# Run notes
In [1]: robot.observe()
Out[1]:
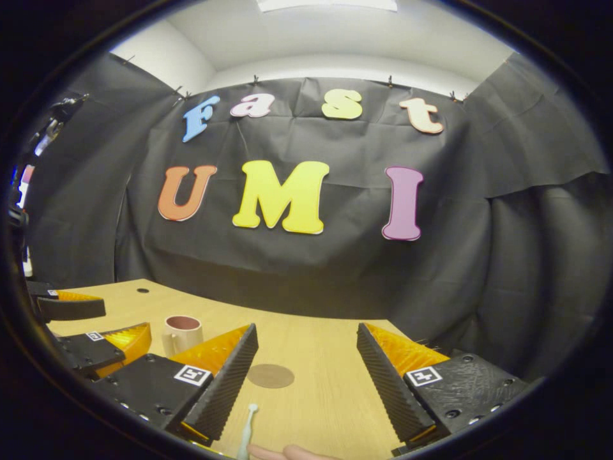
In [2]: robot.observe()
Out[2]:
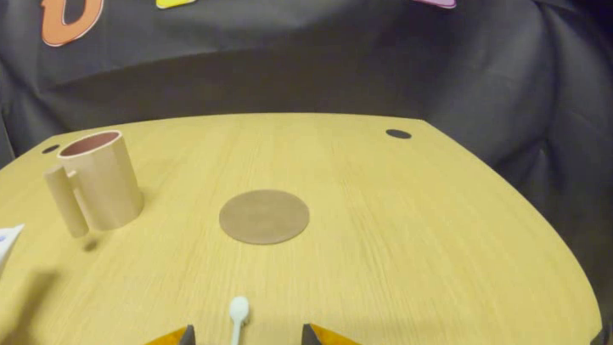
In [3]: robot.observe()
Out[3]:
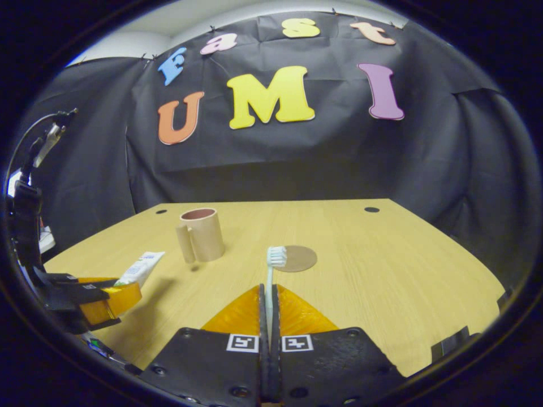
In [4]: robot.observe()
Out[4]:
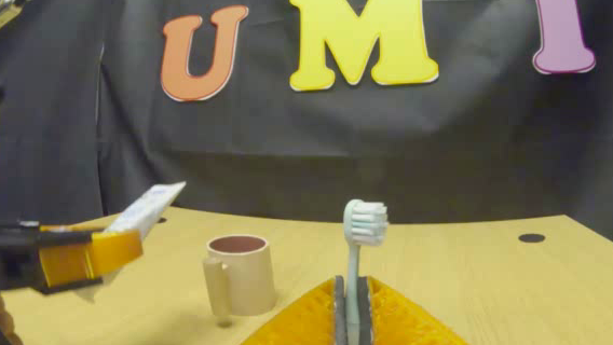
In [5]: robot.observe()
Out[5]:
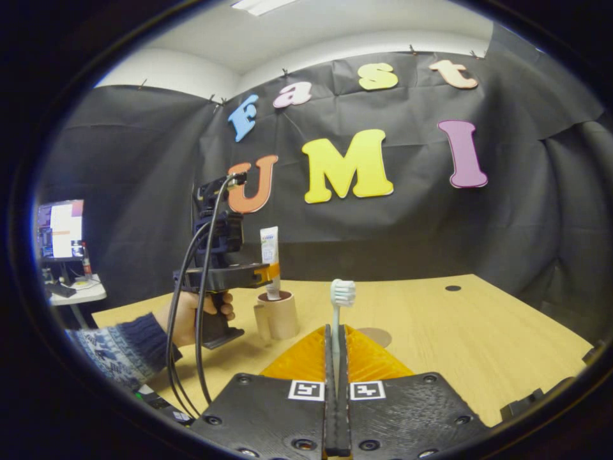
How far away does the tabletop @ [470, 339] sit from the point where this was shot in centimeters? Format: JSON {"estimate_cm": 23.0}
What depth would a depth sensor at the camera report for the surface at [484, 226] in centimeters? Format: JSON {"estimate_cm": 53.1}
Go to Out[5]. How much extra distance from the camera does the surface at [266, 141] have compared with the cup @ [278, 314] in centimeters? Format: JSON {"estimate_cm": 63.6}
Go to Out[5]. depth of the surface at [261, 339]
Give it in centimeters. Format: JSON {"estimate_cm": 35.5}
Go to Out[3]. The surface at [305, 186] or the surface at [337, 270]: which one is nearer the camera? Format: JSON {"estimate": "surface at [337, 270]"}
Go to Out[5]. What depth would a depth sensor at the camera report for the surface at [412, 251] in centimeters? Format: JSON {"estimate_cm": 67.6}
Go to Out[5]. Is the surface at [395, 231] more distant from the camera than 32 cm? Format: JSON {"estimate": true}
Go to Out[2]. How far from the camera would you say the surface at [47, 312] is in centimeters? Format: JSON {"estimate_cm": 11.8}
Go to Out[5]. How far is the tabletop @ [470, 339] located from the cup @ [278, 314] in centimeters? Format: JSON {"estimate_cm": 36.5}
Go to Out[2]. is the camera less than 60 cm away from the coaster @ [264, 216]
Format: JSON {"estimate": true}
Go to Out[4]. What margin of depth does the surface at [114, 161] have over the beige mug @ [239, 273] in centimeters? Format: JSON {"estimate_cm": 69.9}
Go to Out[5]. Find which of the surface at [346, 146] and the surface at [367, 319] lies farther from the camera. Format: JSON {"estimate": "surface at [346, 146]"}
